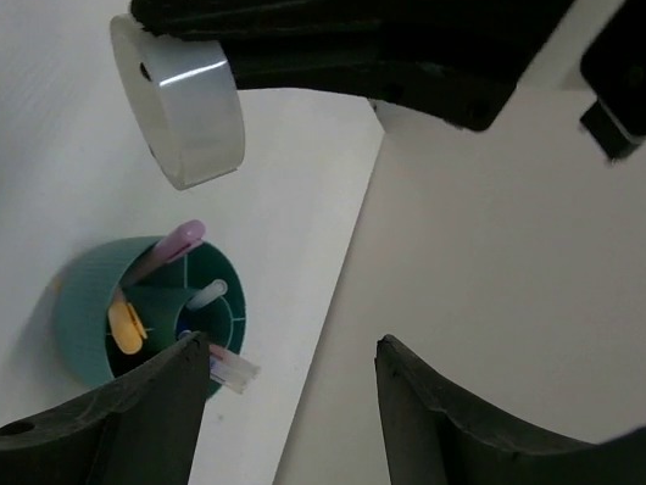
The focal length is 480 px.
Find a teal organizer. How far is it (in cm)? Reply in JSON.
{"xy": [159, 297], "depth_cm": 37.8}
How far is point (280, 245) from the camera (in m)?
0.645
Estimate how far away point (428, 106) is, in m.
0.169
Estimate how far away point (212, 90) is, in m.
0.125
